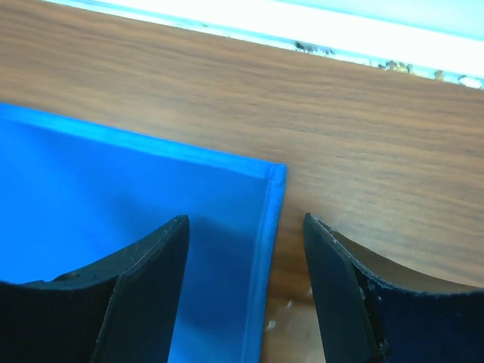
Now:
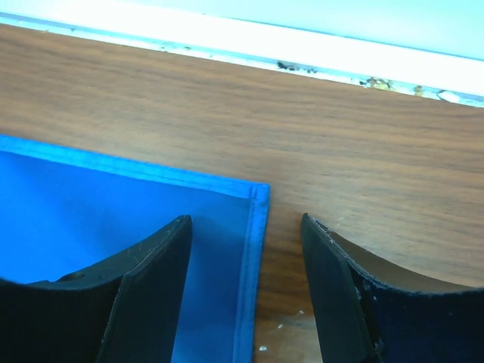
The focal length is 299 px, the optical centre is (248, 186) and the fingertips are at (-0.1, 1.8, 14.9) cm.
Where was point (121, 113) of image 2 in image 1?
[138, 88]
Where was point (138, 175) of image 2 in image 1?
[154, 152]
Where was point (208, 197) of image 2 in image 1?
[224, 176]
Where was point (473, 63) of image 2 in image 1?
out of view
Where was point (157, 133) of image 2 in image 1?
[174, 110]
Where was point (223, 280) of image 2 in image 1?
[237, 259]
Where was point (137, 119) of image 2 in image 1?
[154, 95]
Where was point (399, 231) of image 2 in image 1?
[412, 215]
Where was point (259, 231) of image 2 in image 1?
[274, 212]
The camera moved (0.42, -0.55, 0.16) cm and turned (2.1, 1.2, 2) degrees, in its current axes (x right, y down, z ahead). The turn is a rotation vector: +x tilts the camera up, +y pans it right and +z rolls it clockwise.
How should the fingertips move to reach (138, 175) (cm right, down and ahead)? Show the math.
Match in image 1: (154, 152)
Lens distortion: small
Without the rotation = (154, 152) rotated by (-2.1, -1.2, -2) degrees = (146, 166)
Shift in y = 166 - 175 = -9 px, too small to triangulate
Depth by eye: about 16.1 cm
Right of the camera = (x - centre x) * depth / focal length = (138 - 248) * 16.1 / 299 = -5.9 cm
Down from the camera = (y - centre y) * depth / focal length = (175 - 186) * 16.1 / 299 = -0.6 cm
From the fingertips = (right, down, depth) - fingertips = (-5.9, -0.6, 16.1) - (-0.1, 1.8, 14.9) = (-5.8, -2.4, 1.2) cm
Would closing now pinch that exact spot? no
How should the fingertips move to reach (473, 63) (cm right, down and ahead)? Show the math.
Match in image 1: out of view, so can't triangulate
Depth by eye: about 17.5 cm
Right of the camera: about 13.4 cm
Down from the camera: about -7.3 cm
From the fingertips = (right, down, depth) - fingertips = (13.4, -7.3, 17.5) - (-0.1, 1.8, 14.9) = (13.5, -9.1, 2.6) cm
Would closing now pinch that exact spot? no
